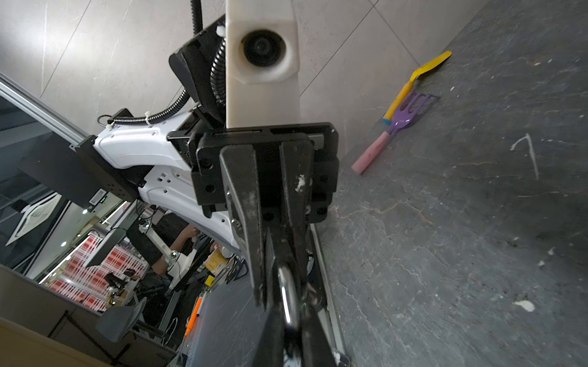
1. Point (144,97) is how far from the camera (m)? Just the number.
0.667
2. Point (320,80) or point (485,170): which one is farther away from the camera?
point (320,80)
3. How far does the camera sit from point (126,139) (m)? Just the number.
0.343
4. Compare the depth of point (260,27) and point (498,302); which is closer to the camera?
point (260,27)
5. How far do you reckon point (498,302) is from point (144,97) (m)? Just the number.
0.790
6. So how far away from us is point (374,78) in this picture (m)? Just the number.
0.687
7. Length of the straight line joining point (260,27) and point (126,139) (m)? Just the number.
0.313
